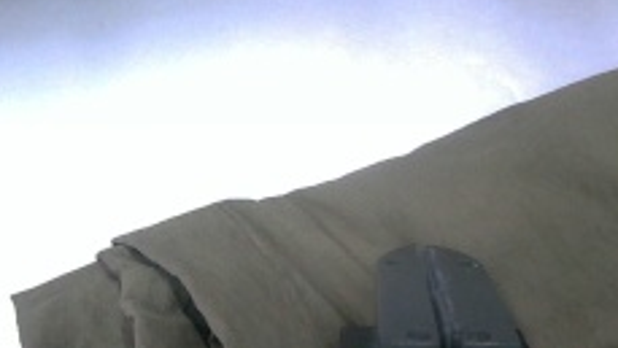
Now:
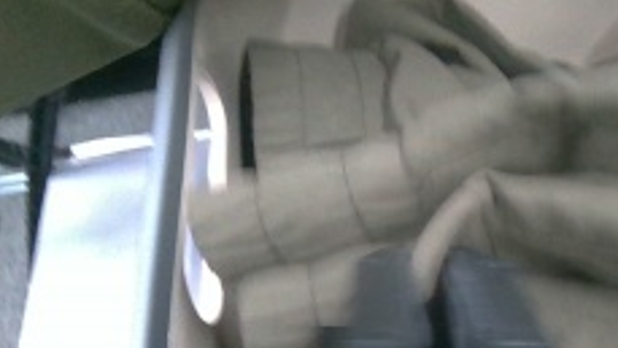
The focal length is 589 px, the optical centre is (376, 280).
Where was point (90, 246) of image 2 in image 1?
out of view
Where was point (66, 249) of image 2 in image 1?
out of view
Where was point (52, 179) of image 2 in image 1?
out of view
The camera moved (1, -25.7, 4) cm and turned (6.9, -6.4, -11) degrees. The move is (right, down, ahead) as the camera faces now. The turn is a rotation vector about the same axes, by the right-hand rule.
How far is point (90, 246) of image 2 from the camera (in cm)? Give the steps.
In image 1: out of view, so can't triangulate
Depth by eye ≈ 24.5 cm
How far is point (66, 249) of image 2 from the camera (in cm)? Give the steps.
In image 1: out of view, so can't triangulate
Depth by eye ≈ 24.5 cm
